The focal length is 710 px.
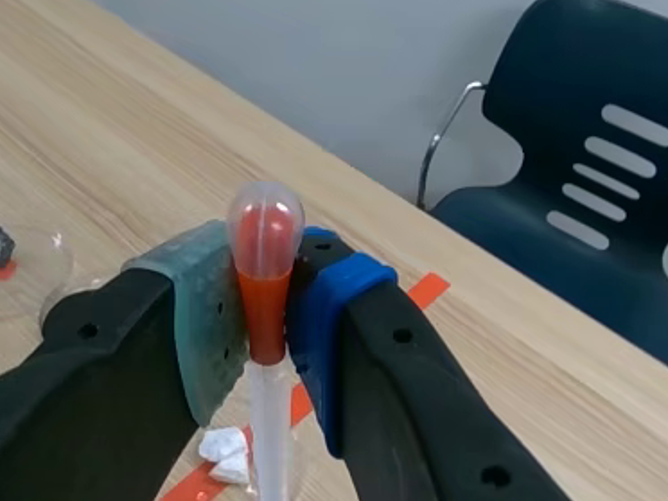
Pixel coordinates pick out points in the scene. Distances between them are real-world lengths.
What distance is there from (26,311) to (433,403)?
44.0 cm

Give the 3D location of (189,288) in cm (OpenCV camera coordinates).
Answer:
(-2.1, 0.5, 10.0)

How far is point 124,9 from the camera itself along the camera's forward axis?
1.097 m

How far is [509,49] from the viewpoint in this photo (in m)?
1.017

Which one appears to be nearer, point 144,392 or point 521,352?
point 144,392

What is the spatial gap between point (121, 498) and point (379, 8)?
1.067 metres

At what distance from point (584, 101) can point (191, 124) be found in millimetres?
612

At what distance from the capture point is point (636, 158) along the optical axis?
3.416 ft

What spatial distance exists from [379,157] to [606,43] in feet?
1.414

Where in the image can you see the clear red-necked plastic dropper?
(270, 464)

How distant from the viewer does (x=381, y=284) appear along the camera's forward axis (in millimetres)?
100

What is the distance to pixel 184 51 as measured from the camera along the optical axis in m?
1.139

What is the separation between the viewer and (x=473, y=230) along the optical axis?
1107 mm

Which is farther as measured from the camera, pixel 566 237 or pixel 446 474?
pixel 566 237

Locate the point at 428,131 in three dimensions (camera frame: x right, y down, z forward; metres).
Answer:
(0.163, -0.205, 1.215)

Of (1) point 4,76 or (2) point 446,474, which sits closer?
(2) point 446,474

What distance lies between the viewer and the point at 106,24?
771 millimetres

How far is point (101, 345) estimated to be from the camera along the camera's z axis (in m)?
0.083
